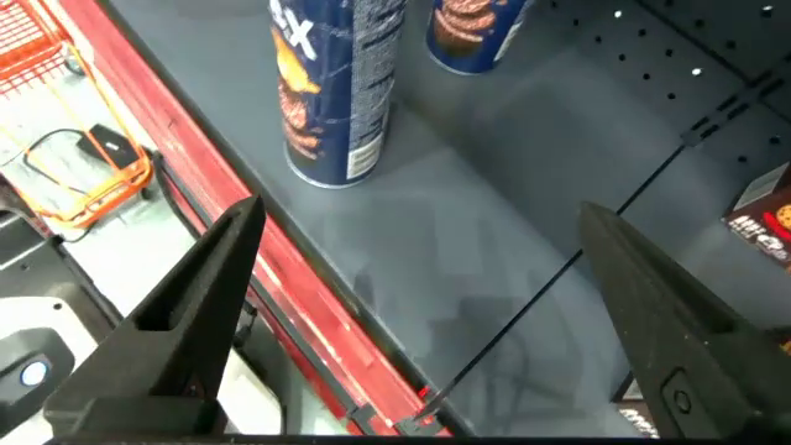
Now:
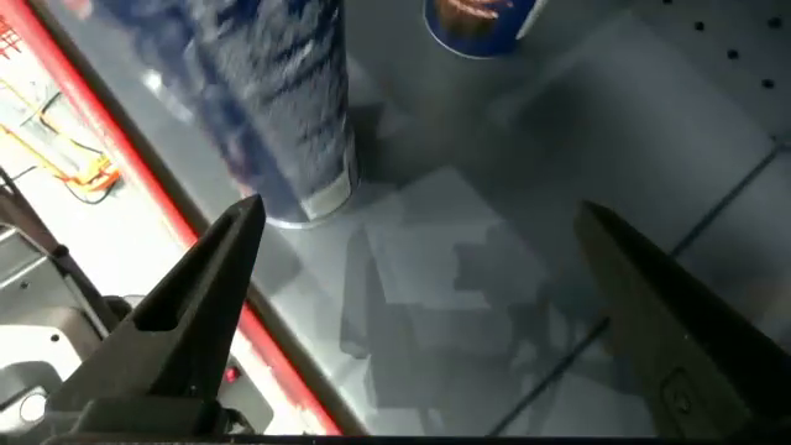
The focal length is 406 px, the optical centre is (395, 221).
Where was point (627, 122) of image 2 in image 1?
[577, 123]
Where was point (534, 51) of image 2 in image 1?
[506, 72]
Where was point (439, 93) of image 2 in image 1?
[436, 98]
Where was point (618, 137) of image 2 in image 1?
[571, 133]
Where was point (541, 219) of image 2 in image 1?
[519, 187]
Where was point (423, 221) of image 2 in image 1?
[429, 186]
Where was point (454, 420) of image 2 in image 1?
[460, 330]
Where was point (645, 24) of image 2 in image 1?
[585, 56]
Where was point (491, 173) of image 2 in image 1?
[479, 154]
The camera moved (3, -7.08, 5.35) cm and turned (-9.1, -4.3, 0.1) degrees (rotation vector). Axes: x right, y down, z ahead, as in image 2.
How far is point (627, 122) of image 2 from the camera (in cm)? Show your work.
Match in image 1: (577, 123)
Lens distortion: small
With the camera's turn undone = (577, 123) rotated by (9.1, 4.3, -0.1) degrees = (626, 46)
Disparity in y = 46 − 122 = -76 px
Pixels from centre = 46 − 221 = -175 px
Depth = (focal length × move down − pixels from centre × move ahead) ÷ disparity = (406 × (-7.08) − (-175) × 5.35) ÷ (-76) = (-2874.48 − (-936.25)) ÷ (-76) = -1938.23 ÷ (-76) = 25.5 cm
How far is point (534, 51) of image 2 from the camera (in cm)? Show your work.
Match in image 1: (506, 72)
Lens distortion: small
With the camera's turn undone = (506, 72) rotated by (9.1, 4.3, -0.1) degrees = (549, -12)
Disparity in y = -12 − 51 = -63 px
Pixels from centre = -12 − 221 = -233 px
Depth = (focal length × move down − pixels from centre × move ahead) ÷ disparity = (406 × (-7.08) − (-233) × 5.35) ÷ (-63) = (-2874.48 − (-1246.55)) ÷ (-63) = -1627.93 ÷ (-63) = 25.8 cm
